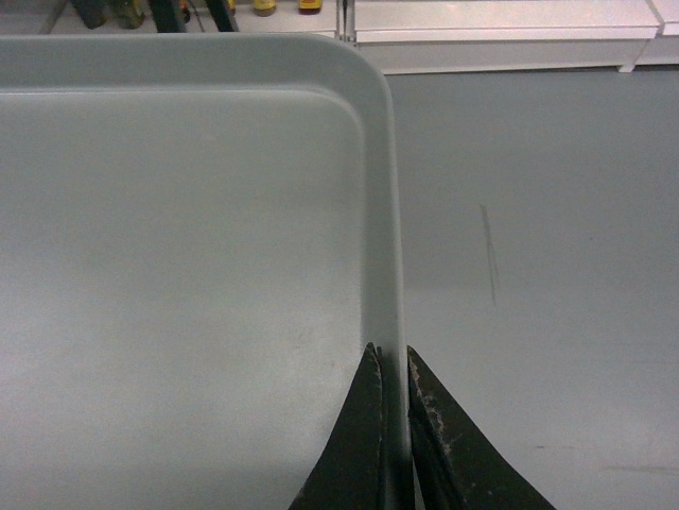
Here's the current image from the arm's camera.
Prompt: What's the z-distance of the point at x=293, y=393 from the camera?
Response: Approximately 10 cm.

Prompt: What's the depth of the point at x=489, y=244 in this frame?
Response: That's 107 cm.

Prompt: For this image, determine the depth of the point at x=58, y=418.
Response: I'd say 10 cm.

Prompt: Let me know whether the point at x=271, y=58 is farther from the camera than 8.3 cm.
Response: Yes.

